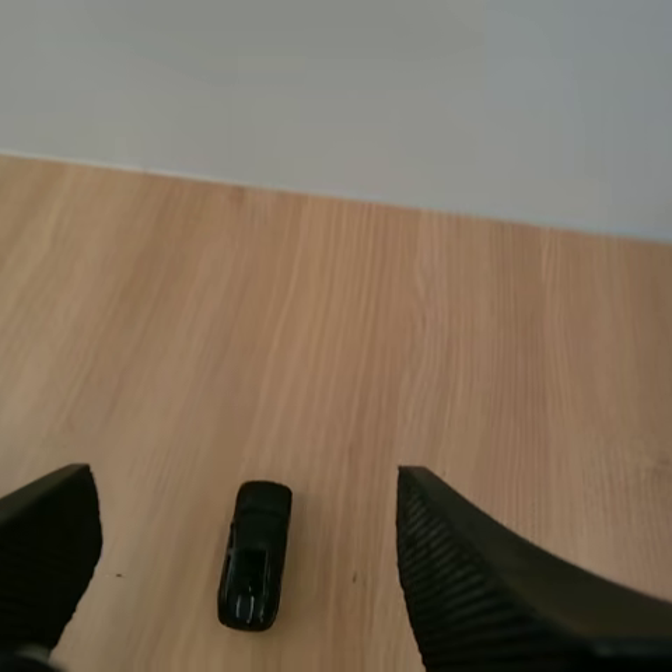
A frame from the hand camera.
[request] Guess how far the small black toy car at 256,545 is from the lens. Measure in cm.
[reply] 24.8 cm.
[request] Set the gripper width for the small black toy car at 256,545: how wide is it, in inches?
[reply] 1.0 in.
